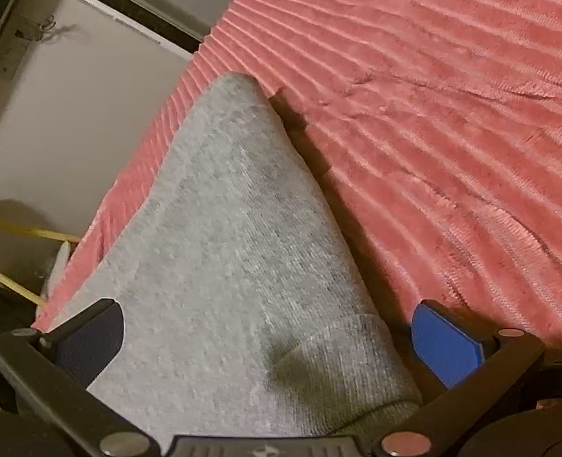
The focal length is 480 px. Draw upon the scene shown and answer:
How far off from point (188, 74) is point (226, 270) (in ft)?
1.377

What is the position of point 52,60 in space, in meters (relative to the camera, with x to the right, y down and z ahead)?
(-1.004, -0.726, 1.833)

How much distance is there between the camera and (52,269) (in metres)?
2.245

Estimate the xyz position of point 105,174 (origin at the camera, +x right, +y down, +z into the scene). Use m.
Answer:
(-0.835, -0.253, 2.162)

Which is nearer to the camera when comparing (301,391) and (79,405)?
(79,405)

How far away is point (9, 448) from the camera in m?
0.052

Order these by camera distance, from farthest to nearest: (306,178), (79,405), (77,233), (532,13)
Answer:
(77,233) > (306,178) > (532,13) > (79,405)

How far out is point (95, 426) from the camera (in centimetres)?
6.2

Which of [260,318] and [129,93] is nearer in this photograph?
[260,318]

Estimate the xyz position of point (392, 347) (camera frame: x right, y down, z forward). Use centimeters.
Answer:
(4.2, 4.6, 17.5)

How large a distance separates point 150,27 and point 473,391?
5.815 ft

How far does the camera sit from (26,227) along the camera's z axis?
2133mm

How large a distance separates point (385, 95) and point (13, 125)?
2.152 metres

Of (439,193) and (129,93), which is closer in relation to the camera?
(439,193)

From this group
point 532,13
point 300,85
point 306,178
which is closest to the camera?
point 532,13

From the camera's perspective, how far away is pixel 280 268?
0.218 metres

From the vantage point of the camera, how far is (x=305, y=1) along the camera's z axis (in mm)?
402

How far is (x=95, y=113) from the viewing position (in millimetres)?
2003

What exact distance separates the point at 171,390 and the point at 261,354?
100 mm

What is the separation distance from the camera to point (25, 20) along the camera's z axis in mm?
1698

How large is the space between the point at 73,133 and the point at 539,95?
2.172 m

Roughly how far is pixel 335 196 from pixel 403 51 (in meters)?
0.094

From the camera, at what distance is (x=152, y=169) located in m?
0.550
